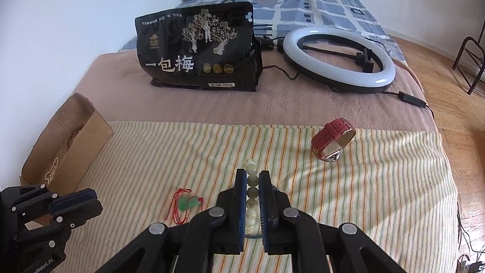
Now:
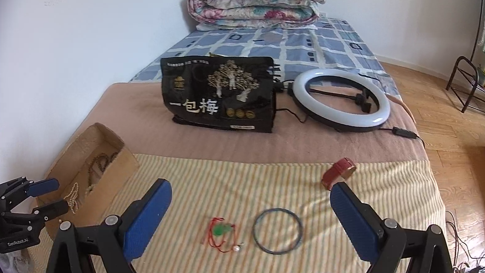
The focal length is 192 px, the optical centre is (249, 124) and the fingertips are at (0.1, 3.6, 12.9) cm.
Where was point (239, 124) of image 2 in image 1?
[218, 82]
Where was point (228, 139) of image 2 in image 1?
[206, 99]
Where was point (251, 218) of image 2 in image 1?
[222, 190]
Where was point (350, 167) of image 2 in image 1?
[347, 131]
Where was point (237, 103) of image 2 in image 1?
[214, 57]
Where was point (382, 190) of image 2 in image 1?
[387, 164]
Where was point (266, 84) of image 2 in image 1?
[245, 33]
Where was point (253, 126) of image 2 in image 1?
[233, 83]
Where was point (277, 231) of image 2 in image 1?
[253, 208]
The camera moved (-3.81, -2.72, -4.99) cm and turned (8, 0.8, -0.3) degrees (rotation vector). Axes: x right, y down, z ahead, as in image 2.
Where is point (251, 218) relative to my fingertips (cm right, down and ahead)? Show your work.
Match in image 1: (222, 190)
Lens distortion: small
Without the rotation = (222, 190) rotated by (-8, -0.8, 0.3) degrees = (217, 222)
Parallax in x = 217 - 251 = -34 px
Pixels from centre = 217 - 249 = -32 px
Depth = (focal length · move right - pixels from centre · move ahead) / parallax = (192 · (-3.81) - (-32) · (-4.99)) / (-34) = (-731.52 - 159.68) / (-34) = -891.2 / (-34) = 26.2 cm
Right of the camera ≈ 0.4 cm
Down from the camera ≈ 14.0 cm
From the fingertips = (right, down, depth) - fingertips = (0.4, 14.0, 26.2) - (0.1, 3.6, 12.9) = (0.3, 10.4, 13.3) cm
Is that point where the fingertips would close? no
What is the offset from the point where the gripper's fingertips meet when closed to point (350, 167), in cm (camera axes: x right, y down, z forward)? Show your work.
Match in image 1: (347, 131)
Lens distortion: too large to triangulate
Depth by eye ≈ 24.5 cm
Right of the camera ≈ 14.7 cm
Down from the camera ≈ 6.3 cm
From the fingertips = (right, down, depth) - fingertips = (14.7, 6.3, 24.5) - (0.1, 3.6, 12.9) = (14.6, 2.7, 11.6) cm
Is that point where the fingertips would close? no
